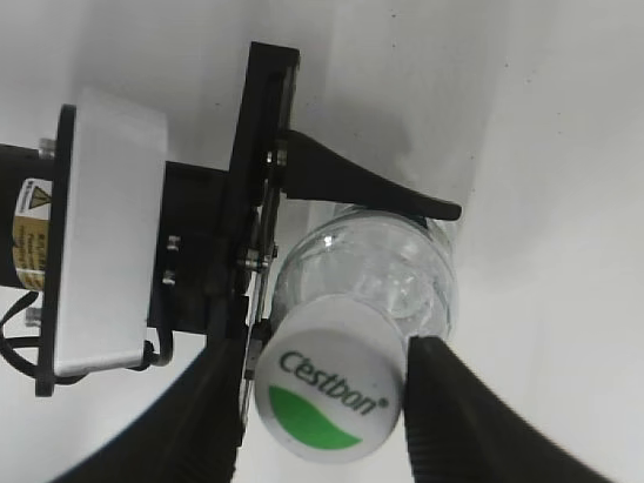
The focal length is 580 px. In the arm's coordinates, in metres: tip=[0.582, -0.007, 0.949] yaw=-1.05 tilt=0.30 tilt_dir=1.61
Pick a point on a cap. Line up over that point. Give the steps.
Cap: at (328, 395)
Spot straight below the gripper: (322, 381)
Offset right in the image ≈ 0.003 m
Offset up in the image ≈ 0.002 m
Image right, in the arm's axes = (cos(yaw), sin(yaw)) = (cos(-1.05), sin(-1.05)) = (0.498, -0.867)
Image up, in the arm's axes = (-sin(yaw), cos(yaw)) = (0.867, 0.498)
Move = offset right * image right + offset up * image up = 0.003 * (0.498, -0.867) + 0.002 * (0.867, 0.498) = (0.003, -0.002) m
Goal = tip + move = (0.582, -0.007) + (0.003, -0.002) = (0.585, -0.009) m
Length of the move = sqrt(0.003^2 + (-0.002)^2) = 0.004 m
Already lined up (within 0.02 m)? 0.004 < 0.02, so yes
